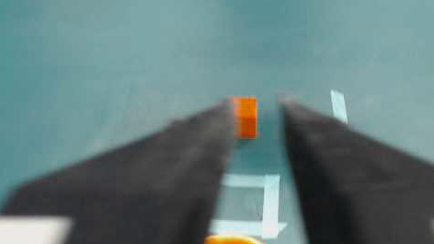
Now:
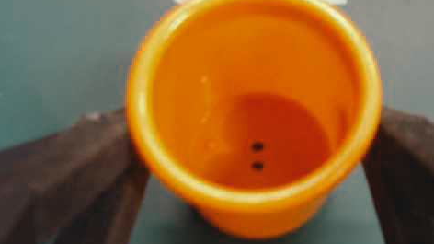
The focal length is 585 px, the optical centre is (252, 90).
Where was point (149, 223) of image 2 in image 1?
out of view
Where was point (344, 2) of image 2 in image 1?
[275, 236]
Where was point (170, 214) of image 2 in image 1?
out of view
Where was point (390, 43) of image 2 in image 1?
out of view
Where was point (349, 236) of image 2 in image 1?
out of view
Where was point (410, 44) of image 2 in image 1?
out of view
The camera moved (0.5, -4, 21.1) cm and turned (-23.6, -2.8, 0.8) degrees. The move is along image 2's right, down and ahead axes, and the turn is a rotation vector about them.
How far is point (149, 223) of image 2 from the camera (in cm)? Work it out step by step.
Same point in image 1: out of view, so can't triangulate
Depth by eye ≈ 16.7 cm
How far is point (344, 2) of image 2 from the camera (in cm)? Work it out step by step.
Same point in image 1: (275, 236)
Lens distortion: small
Without the rotation = (275, 236) rotated by (23.6, 2.8, -0.8) degrees = (304, -9)
Parallax in x = 304 - 344 = -40 px
Pixels from centre = 304 - 252 = 52 px
Depth = (focal length · move right - pixels from centre · move ahead) / parallax = (585 · 0.5 - 52 · 21.1) / (-40) = (292.5 - 1097.2) / (-40) = -804.7 / (-40) = 20.1 cm
